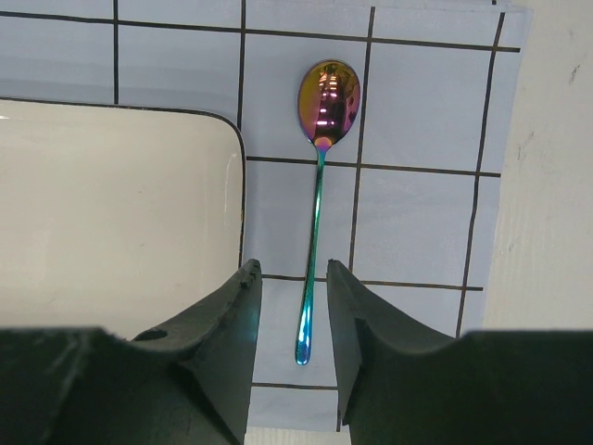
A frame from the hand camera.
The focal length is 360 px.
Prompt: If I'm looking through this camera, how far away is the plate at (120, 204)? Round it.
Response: 0.24 m

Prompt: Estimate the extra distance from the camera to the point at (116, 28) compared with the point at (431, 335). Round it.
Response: 0.16 m

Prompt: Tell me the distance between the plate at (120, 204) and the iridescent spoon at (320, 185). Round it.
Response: 0.14 m

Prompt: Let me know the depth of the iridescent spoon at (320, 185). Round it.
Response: 0.25 m

